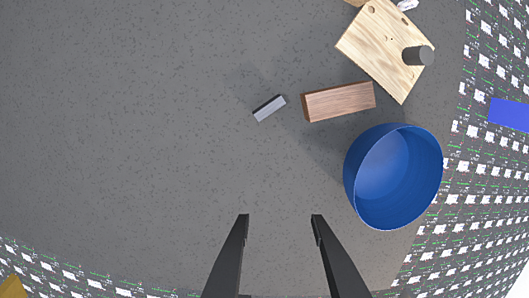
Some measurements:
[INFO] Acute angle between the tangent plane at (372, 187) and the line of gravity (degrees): 90 degrees
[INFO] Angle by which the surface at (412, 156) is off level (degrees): 65 degrees
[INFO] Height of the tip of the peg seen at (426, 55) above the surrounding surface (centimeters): 7 cm
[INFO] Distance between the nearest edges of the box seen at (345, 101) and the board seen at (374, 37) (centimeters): 2 cm
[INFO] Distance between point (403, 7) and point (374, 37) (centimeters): 11 cm
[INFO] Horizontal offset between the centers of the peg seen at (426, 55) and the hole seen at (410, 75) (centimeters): 5 cm
